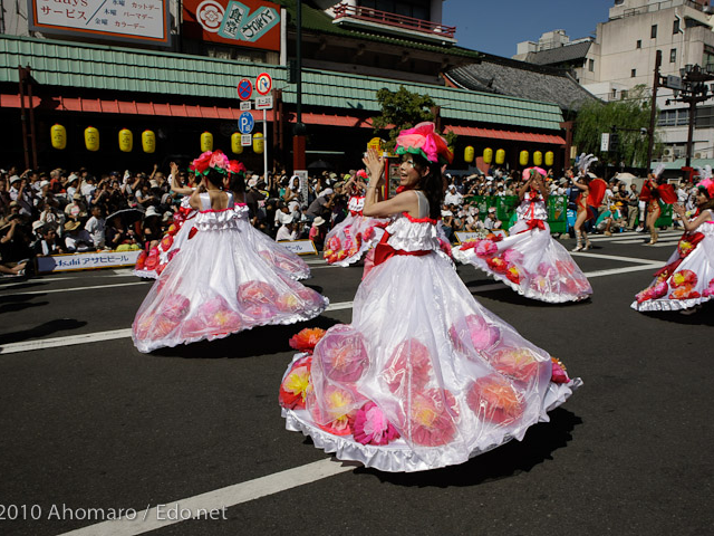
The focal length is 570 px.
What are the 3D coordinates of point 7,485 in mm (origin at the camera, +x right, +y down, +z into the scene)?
(-2106, 1308, 3460)

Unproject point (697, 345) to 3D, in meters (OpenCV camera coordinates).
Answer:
(3.87, 0.88, 6.33)

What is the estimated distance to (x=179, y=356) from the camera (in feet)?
19.4

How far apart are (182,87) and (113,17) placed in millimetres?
3450

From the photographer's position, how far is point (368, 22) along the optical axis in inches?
1208

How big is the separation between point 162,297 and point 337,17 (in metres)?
27.9

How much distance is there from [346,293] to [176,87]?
1538 centimetres

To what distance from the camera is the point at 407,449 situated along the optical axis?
3285mm

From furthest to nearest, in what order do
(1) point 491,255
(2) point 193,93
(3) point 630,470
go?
(2) point 193,93 > (1) point 491,255 > (3) point 630,470

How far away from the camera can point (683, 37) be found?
5466cm

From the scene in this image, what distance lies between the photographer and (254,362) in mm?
5733

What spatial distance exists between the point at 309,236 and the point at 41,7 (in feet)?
43.0

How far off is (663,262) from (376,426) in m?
11.4

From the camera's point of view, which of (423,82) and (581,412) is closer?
(581,412)

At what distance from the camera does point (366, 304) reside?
4074mm

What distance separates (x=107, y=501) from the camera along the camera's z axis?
3285 mm

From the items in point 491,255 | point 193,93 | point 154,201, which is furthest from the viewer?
point 193,93

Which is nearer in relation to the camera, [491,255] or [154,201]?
[491,255]

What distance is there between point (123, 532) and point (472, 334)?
2450 mm

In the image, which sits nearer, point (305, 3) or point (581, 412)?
point (581, 412)

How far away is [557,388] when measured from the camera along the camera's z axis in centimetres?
393

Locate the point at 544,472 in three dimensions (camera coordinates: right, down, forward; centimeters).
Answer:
(118, 129, 353)

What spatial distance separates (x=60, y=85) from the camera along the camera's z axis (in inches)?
755
